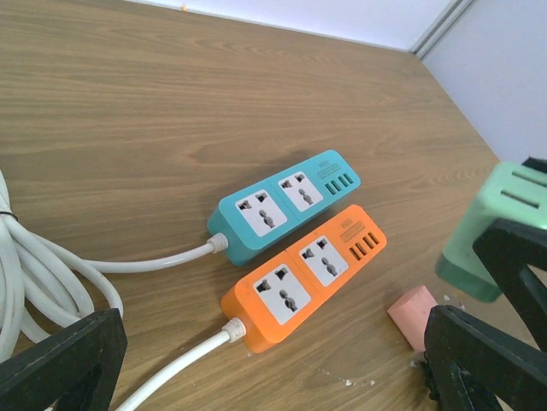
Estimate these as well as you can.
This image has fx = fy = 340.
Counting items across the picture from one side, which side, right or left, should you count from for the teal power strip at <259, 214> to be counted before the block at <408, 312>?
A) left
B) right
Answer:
A
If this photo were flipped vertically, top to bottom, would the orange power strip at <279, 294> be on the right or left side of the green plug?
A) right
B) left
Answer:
B
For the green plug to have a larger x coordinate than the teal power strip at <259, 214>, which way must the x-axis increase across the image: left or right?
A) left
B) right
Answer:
B
